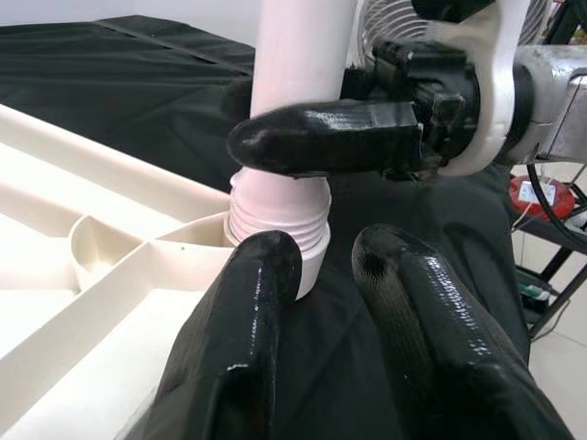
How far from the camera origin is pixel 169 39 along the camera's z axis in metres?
0.529

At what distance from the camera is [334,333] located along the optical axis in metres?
0.187

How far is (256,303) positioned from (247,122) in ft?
0.263

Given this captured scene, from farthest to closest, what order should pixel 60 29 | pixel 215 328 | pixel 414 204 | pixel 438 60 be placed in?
pixel 60 29
pixel 414 204
pixel 438 60
pixel 215 328

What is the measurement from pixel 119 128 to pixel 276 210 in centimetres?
20.8

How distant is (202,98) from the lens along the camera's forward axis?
38.4cm

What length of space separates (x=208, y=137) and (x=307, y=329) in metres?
0.196

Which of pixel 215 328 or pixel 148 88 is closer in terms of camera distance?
pixel 215 328

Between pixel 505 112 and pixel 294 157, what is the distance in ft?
0.283

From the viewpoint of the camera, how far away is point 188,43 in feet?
1.744

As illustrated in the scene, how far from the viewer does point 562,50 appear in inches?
6.53

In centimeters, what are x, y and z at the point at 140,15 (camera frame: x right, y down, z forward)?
(-23.4, -31.2, 57.9)

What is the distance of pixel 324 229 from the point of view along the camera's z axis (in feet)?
0.629

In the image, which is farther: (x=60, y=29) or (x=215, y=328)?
(x=60, y=29)

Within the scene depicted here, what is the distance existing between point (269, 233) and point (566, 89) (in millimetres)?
147

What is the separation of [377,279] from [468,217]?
24.4 cm

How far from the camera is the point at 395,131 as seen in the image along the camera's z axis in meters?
0.138

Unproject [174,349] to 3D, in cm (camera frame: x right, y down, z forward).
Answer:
(-2.0, 2.2, 6.4)

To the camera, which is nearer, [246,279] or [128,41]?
[246,279]

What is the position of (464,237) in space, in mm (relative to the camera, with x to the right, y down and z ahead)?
(122, 12, 276)

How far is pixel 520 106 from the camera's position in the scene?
6.22 inches

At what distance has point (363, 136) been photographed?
13.3 cm

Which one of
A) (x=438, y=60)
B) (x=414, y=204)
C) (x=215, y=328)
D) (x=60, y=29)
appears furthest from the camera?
(x=60, y=29)
